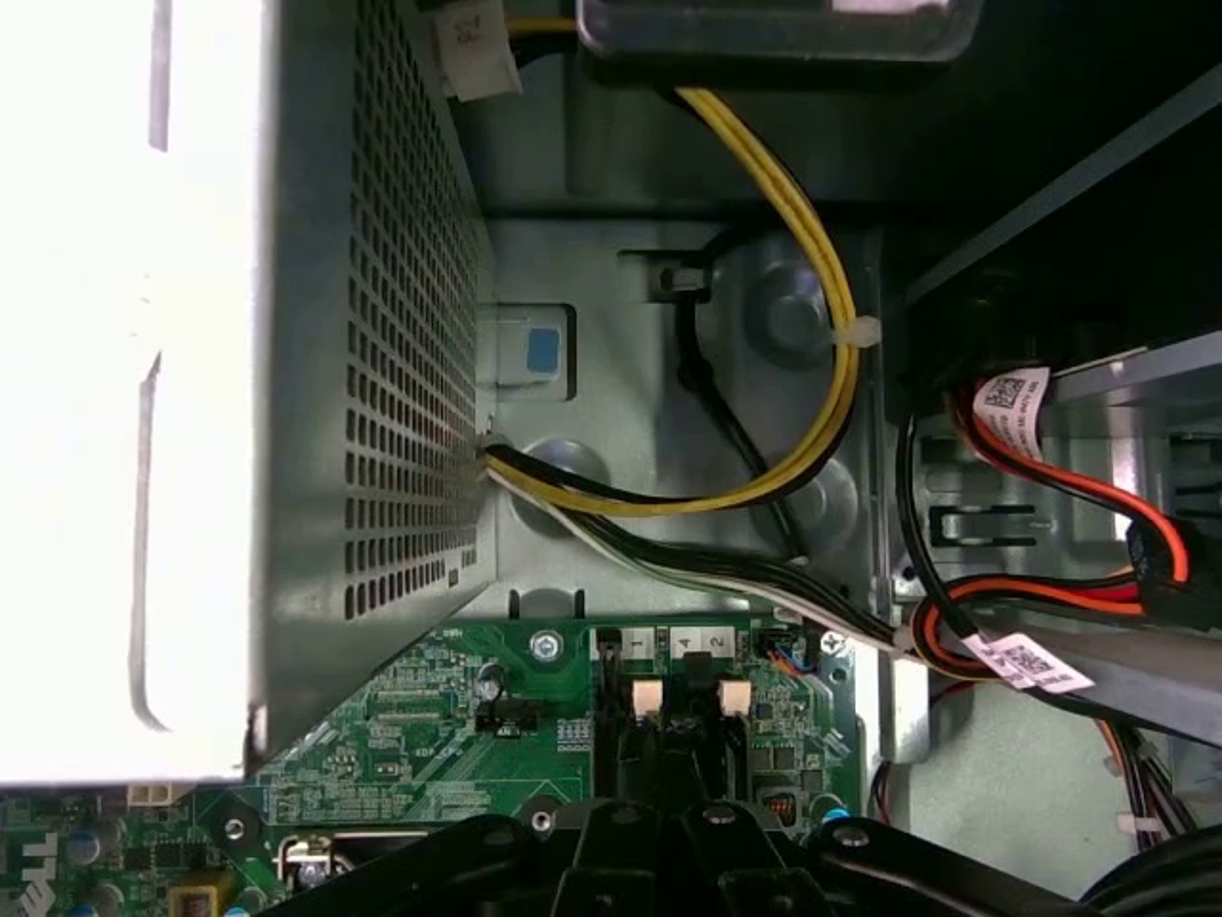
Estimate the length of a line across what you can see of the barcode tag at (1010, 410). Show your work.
Physical size ≈ 1.2 cm
Edges: (974, 408), (1037, 413)
Size in pixels = √((1037 − 974)² + (413 − 408)²) = 63 px
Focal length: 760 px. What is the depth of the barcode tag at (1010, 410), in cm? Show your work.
Distance = focal length × physical size ÷ size in pixels = 760 × 1.2 ÷ 63 = 14.5 cm
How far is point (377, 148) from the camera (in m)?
0.082
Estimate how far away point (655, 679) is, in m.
0.182
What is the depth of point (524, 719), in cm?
18.8
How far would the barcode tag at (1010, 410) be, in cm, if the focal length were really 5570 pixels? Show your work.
Distance = focal length × physical size ÷ size in pixels = 5570 × 1.2 ÷ 63 = 106.1 cm
